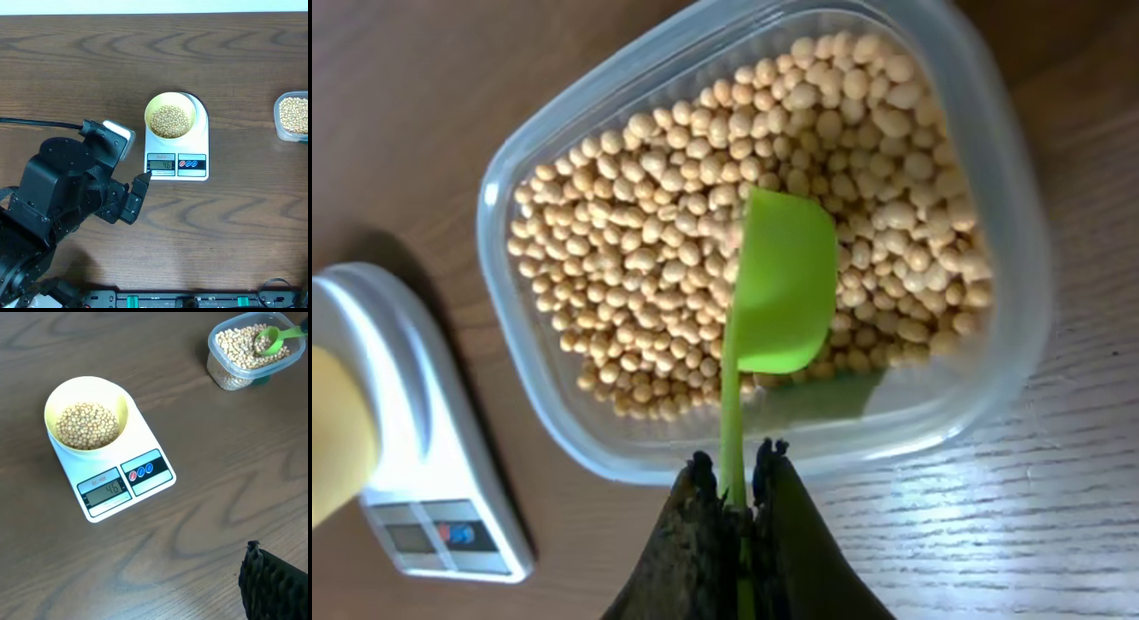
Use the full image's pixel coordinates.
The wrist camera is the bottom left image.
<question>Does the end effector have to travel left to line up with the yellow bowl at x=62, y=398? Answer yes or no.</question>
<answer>yes</answer>
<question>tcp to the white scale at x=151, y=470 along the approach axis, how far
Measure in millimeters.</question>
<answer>313 mm</answer>
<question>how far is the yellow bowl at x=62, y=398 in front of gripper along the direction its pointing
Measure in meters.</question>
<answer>0.343 m</answer>
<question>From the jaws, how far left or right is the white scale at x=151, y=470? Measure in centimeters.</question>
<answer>right 5.7 cm</answer>
